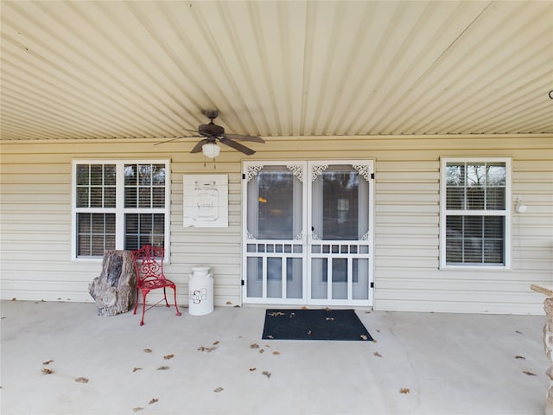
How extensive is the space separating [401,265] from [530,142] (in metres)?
2.46

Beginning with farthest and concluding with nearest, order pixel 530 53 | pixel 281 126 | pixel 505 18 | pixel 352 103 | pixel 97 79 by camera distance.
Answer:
pixel 281 126, pixel 352 103, pixel 97 79, pixel 530 53, pixel 505 18

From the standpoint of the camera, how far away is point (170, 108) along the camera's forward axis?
284cm

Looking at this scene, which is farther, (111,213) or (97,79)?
(111,213)

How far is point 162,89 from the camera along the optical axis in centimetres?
241

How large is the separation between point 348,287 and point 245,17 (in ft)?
11.3

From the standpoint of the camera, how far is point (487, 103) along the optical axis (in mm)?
2631

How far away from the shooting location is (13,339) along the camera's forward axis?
281 cm

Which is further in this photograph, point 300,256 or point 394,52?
point 300,256

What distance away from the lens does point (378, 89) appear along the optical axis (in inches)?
93.8

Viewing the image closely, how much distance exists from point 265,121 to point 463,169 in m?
2.92

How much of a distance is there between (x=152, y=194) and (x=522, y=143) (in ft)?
17.8

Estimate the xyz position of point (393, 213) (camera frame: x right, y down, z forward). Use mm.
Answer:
(1718, 82, 3736)

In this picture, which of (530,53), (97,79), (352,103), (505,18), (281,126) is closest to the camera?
(505,18)

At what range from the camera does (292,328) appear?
3.15 m

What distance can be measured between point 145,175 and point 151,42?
8.46 ft

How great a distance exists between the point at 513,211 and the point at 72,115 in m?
5.91

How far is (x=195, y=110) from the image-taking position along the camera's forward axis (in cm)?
287

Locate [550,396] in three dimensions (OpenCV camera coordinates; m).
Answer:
(1.90, 1.31, 1.77)

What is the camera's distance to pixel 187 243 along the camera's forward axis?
12.8 ft

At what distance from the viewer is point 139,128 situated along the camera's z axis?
11.5 ft

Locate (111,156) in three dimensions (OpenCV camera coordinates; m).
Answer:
(-2.55, -0.80, 3.95)

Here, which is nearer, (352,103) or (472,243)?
(352,103)
